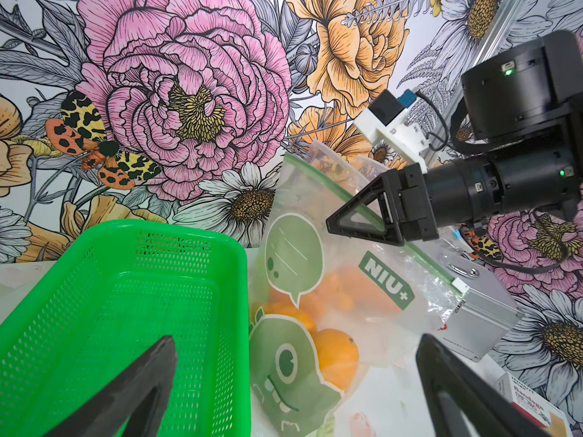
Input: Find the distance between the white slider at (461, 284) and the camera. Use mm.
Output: 246
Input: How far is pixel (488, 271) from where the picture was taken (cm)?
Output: 62.7
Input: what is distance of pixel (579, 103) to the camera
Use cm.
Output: 17.2
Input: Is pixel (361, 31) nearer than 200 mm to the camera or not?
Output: Nope
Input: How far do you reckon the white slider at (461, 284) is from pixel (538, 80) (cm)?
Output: 17.7
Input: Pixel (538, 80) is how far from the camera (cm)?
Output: 17.8
